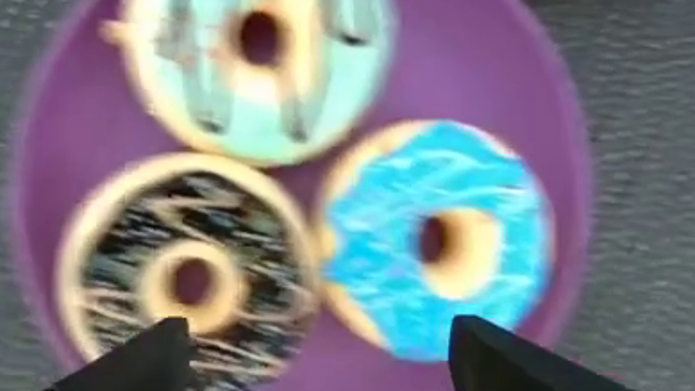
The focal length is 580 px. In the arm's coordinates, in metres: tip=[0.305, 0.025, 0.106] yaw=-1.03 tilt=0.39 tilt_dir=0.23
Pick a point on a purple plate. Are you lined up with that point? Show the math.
Purple plate: at (54, 115)
Where the gripper would land: (276, 312)
Offset right in the picture ~ -0.070 m
Offset up in the picture ~ 0.063 m
Picture right, in the arm's axes = (cos(yaw), sin(yaw)) = (cos(-1.03), sin(-1.03)) = (0.515, -0.857)
Picture up, in the arm's axes = (-sin(yaw), cos(yaw)) = (0.857, 0.515)
Move = offset right * picture right + offset up * picture up = -0.070 * (0.515, -0.857) + 0.063 * (0.857, 0.515) = (0.018, 0.092) m
New position = tip + move = (0.305, 0.025) + (0.018, 0.092) = (0.323, 0.117) m
Distance to move = sqrt(0.018**2 + 0.092**2) = 0.094 m
Lined up (within 0.02 m)? 0.094 >= 0.02, so no
